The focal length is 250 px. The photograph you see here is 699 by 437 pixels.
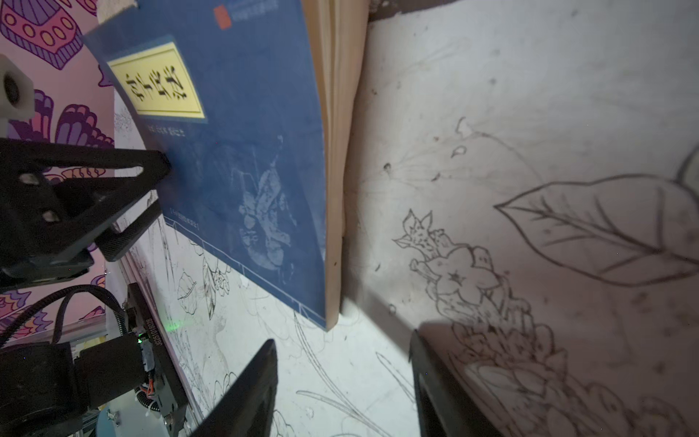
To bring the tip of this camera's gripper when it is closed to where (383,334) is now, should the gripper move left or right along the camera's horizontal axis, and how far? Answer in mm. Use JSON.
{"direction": "right", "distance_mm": 19}

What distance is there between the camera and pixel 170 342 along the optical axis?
0.30 meters

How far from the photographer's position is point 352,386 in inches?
4.73

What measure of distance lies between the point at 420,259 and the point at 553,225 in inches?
1.61

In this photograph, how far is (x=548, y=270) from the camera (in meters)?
0.07

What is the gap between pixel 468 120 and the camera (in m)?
0.08

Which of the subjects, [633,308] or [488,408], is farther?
[488,408]

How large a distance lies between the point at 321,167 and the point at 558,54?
7.3cm

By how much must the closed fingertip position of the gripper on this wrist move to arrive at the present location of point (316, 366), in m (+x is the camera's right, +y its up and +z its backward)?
(-0.014, -0.029, -0.041)

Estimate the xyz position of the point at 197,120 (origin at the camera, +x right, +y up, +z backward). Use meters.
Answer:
(-0.075, 0.044, -0.126)

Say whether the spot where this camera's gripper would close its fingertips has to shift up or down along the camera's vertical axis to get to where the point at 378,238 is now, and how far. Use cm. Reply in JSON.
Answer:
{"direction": "up", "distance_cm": 4.0}

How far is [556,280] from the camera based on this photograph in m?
0.07

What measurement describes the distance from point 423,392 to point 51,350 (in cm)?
38.7

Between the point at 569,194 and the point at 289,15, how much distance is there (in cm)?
9.1

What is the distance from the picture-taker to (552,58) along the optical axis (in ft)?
0.22

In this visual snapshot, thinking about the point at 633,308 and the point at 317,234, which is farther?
the point at 317,234

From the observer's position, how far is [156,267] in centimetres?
30.6

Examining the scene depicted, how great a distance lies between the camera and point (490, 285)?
8.0 centimetres

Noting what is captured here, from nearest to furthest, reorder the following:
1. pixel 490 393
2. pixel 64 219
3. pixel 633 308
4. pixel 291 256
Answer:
1. pixel 633 308
2. pixel 490 393
3. pixel 291 256
4. pixel 64 219

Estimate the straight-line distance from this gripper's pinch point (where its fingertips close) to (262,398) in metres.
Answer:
0.03

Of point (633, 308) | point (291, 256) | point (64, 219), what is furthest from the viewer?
point (64, 219)

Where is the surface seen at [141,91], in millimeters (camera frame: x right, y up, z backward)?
(-121, 69, -148)

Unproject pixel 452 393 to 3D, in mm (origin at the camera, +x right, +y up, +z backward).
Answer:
(29, -46, -66)

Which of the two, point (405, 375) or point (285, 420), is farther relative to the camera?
point (285, 420)

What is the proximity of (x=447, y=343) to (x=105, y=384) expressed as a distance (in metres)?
0.38

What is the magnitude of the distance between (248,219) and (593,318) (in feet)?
0.44

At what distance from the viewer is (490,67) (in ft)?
0.24
